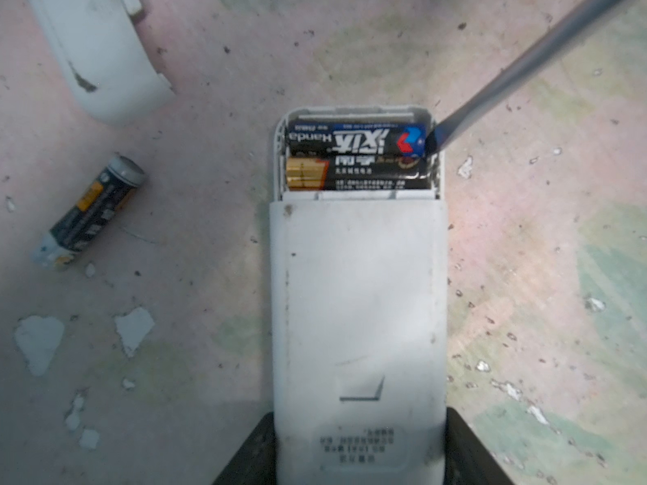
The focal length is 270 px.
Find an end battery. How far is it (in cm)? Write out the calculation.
Location: (117, 182)
Edge pixels: (44, 266), (134, 162)
Span in pixels = sqrt((134 - 44)**2 + (266 - 162)**2) = 138 px
Actual span ~ 4.3 cm
Distance = focal length * actual span / span in pixels = 270 * 4.3 / 138 = 8.4 cm
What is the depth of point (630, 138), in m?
0.092
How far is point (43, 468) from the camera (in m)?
0.101
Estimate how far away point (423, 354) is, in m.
0.081
